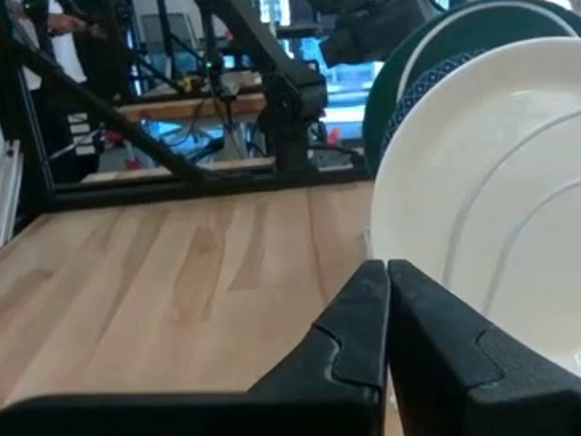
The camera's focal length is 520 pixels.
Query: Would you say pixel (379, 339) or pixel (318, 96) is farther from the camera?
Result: pixel (318, 96)
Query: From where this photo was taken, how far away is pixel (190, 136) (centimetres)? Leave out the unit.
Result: 217.0
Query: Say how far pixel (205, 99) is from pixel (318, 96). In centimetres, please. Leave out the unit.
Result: 139.8
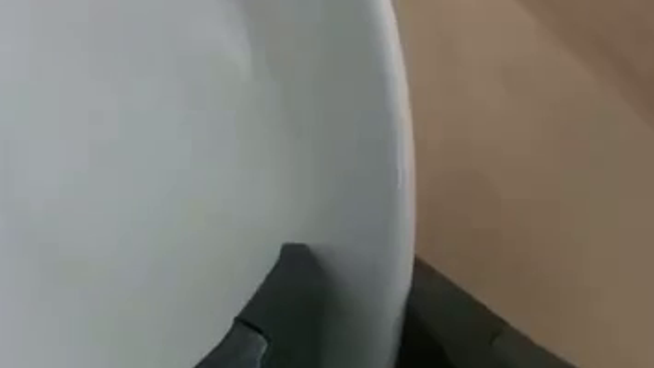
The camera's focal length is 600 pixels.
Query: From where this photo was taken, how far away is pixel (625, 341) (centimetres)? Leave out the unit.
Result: 10.0
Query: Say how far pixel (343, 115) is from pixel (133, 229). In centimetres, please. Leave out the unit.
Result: 4.8
